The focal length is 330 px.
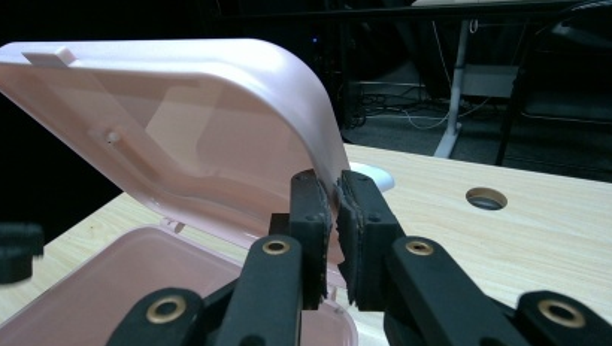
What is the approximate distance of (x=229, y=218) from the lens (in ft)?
0.77

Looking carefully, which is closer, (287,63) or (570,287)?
(287,63)

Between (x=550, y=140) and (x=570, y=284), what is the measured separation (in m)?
1.61

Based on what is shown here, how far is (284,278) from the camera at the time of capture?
0.06 meters

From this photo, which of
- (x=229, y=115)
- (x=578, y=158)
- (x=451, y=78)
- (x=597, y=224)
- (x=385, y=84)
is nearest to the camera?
(x=229, y=115)

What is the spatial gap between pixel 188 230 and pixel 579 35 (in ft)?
3.56

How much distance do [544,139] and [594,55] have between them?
2.708 feet

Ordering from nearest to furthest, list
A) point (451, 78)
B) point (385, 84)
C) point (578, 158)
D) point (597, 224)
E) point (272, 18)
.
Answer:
point (597, 224)
point (272, 18)
point (578, 158)
point (451, 78)
point (385, 84)

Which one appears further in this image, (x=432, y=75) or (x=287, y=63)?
(x=432, y=75)

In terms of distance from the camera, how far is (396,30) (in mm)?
1939

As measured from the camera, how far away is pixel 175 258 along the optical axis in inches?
10.92

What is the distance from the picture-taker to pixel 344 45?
58.71 inches

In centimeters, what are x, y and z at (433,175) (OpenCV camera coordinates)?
(19.4, 0.3, 49.6)

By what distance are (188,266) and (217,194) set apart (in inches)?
3.30

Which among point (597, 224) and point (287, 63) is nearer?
point (287, 63)

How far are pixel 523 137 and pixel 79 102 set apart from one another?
191.7 cm

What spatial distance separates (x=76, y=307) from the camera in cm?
24.6

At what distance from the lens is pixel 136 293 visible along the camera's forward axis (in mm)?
287

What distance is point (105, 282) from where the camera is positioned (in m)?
0.26

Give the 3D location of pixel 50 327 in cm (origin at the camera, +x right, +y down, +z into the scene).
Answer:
(-18.7, 11.3, 23.2)

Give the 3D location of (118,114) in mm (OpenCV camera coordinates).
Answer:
(-119, -38, 204)

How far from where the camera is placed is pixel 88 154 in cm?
23.0

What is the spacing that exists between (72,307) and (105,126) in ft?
0.48
